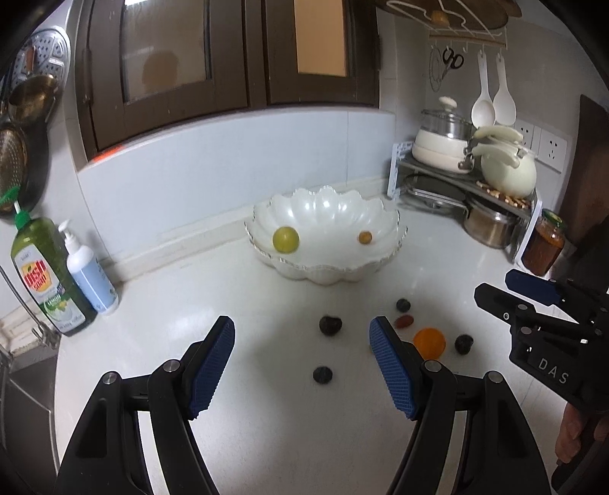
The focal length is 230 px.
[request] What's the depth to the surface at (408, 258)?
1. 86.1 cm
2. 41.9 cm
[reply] 2. 41.9 cm
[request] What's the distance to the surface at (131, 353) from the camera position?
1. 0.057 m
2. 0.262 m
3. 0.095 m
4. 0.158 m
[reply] 2. 0.262 m
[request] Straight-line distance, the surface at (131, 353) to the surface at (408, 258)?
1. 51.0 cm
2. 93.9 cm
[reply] 1. 51.0 cm
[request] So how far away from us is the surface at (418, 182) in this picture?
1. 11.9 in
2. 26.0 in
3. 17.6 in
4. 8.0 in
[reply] 2. 26.0 in
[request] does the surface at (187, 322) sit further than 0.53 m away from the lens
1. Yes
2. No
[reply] 2. No
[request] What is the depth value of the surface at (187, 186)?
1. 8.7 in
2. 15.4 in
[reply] 2. 15.4 in
